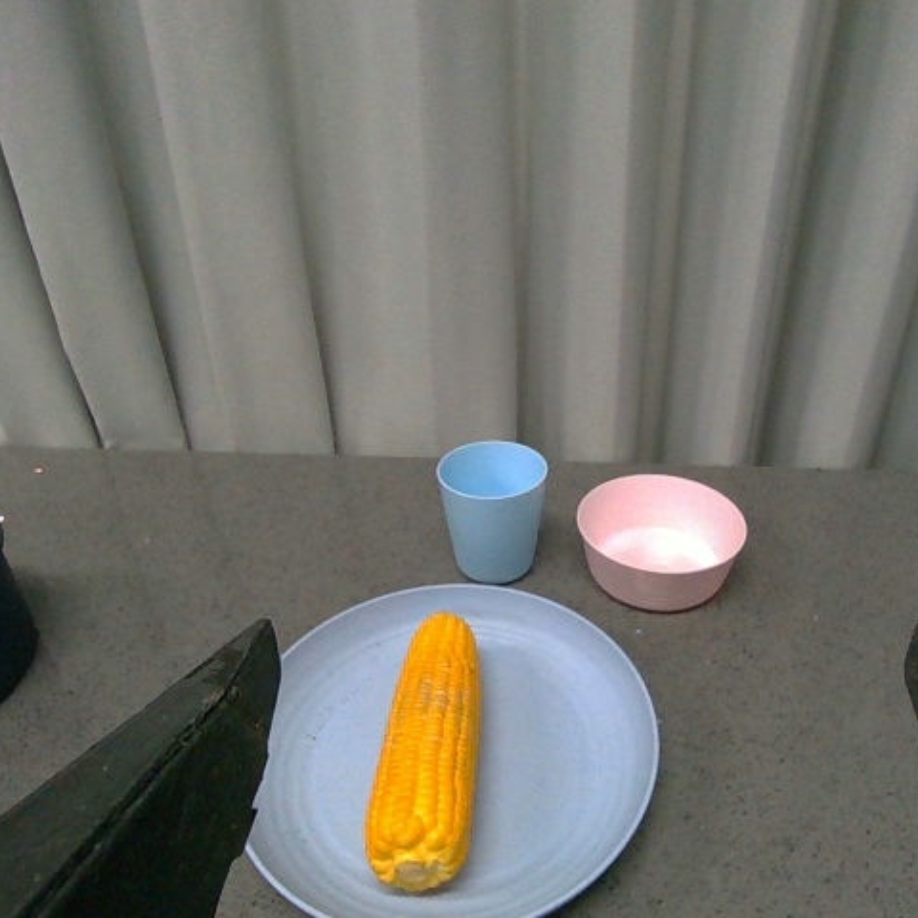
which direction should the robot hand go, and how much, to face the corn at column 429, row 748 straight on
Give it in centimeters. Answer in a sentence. 5.0 cm to the left and 23.0 cm down should do it.
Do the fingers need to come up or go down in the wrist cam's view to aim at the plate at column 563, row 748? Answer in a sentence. Nudge it down.
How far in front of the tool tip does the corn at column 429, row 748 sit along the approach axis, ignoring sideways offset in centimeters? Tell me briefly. Roughly 17.3 cm.
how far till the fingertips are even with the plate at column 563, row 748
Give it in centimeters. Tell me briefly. Close to 21.2 cm.
